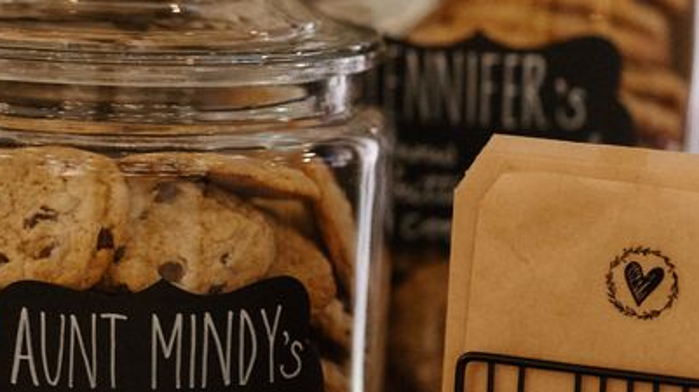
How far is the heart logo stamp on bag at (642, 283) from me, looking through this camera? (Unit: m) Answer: About 0.986 m.
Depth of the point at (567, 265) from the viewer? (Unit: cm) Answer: About 99.0 cm.
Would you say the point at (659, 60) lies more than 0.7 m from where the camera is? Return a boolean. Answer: True
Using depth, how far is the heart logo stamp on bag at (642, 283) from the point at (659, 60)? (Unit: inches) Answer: About 9.2 in.
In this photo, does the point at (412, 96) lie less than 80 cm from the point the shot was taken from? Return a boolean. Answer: False
